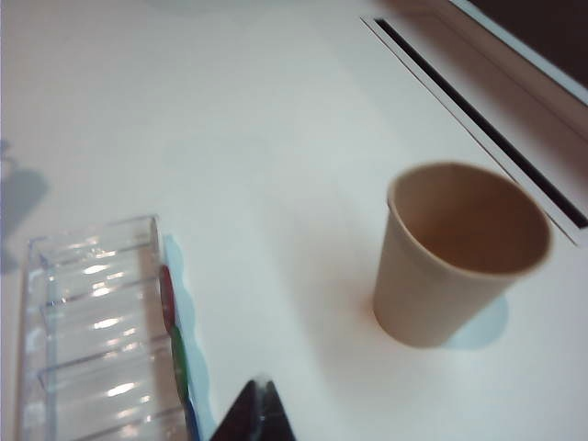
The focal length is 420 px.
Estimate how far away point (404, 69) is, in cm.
47.0
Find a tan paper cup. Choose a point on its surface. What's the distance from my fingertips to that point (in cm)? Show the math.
Where the fingertips would meet: at (260, 381), depth ≈ 9.6 cm
Tan paper cup: at (466, 231), depth ≈ 24.0 cm
Forward = object depth - fingertip depth = 24.0 - 9.6 = 14.4 cm
Right of the fingertips ≈ 10.4 cm
Down from the fingertips ≈ -3.0 cm
Distance = √(forward² + right² + down²) = √(14.4² + 10.4² + (-3.0)²) = 18.0 cm
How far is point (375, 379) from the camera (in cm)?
23.3
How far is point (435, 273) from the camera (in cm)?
18.4
